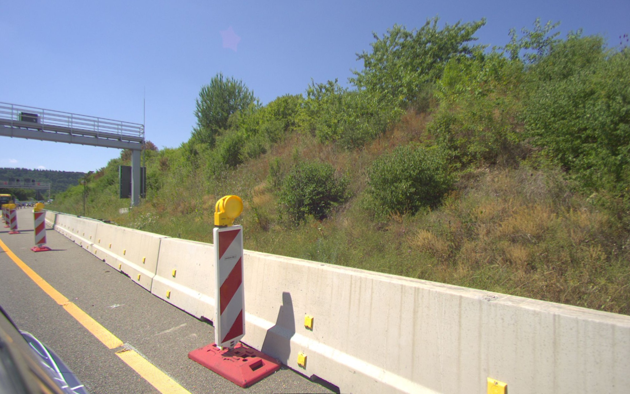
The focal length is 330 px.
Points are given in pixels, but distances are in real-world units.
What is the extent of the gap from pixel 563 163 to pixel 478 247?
2.54 m

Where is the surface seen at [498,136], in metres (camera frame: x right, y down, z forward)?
(5.09, -1.57, 8.82)

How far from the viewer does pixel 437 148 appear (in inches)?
369

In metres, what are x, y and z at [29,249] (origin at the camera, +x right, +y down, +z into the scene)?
(-9.32, 1.72, 10.87)

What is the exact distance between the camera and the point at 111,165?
57.1m

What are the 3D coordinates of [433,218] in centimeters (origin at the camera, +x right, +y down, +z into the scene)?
(271, 49, 716)

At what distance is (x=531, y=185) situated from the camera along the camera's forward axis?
708cm

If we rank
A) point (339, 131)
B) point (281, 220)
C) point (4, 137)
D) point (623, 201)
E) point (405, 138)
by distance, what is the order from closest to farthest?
point (623, 201) → point (281, 220) → point (405, 138) → point (339, 131) → point (4, 137)

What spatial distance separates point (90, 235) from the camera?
1053 cm

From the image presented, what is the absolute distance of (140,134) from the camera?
25.0m

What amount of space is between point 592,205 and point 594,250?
3.37 feet

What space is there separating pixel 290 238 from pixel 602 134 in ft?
24.0

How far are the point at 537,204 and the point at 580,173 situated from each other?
35.2 inches

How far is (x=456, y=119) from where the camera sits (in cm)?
948

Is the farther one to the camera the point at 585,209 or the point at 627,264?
the point at 585,209

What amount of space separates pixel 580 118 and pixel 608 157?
118 cm

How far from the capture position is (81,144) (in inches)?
894

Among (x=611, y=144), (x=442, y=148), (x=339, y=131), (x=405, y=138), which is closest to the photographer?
(x=611, y=144)

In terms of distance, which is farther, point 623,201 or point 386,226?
point 386,226

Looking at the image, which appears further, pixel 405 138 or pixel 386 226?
pixel 405 138

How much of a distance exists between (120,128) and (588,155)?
26553mm

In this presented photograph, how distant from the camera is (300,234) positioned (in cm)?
903

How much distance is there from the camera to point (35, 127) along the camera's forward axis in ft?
68.8
